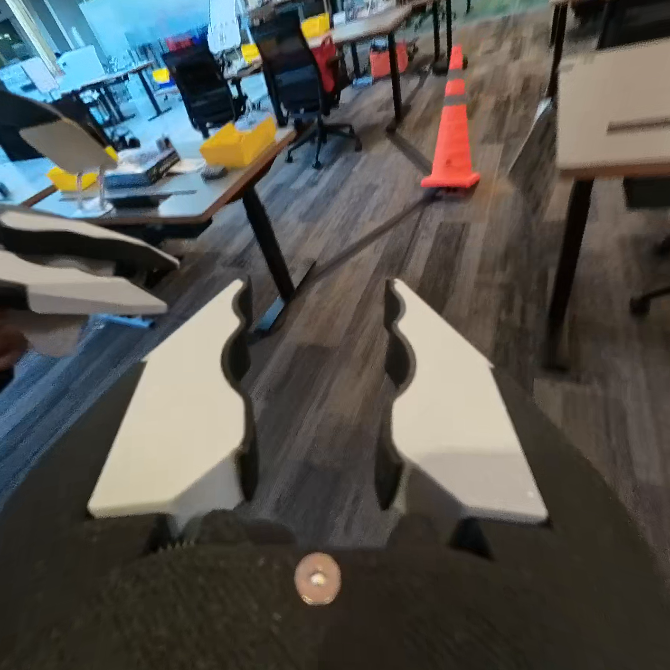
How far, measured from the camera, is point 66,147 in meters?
1.419

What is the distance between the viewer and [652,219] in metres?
1.795

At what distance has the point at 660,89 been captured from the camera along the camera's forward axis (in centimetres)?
93.7

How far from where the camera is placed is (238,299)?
0.116 m

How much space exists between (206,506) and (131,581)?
0.057ft

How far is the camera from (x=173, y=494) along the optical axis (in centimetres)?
6.4

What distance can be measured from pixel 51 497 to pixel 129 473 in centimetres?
1.2

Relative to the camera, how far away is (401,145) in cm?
304.9

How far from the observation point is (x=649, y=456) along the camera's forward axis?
3.731 feet

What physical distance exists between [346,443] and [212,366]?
1334 millimetres

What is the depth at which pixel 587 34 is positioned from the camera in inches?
149.46

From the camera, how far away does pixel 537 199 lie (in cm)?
144.9

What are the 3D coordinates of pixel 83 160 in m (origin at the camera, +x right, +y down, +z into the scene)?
(-1.020, -0.711, 1.466)

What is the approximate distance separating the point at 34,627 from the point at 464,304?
69.63 inches

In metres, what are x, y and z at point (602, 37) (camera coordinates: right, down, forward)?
(1.527, -1.719, 2.166)

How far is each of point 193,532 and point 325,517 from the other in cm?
126.4

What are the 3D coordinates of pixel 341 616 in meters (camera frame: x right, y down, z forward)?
(0.001, 0.034, 0.049)

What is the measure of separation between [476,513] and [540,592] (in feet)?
0.044
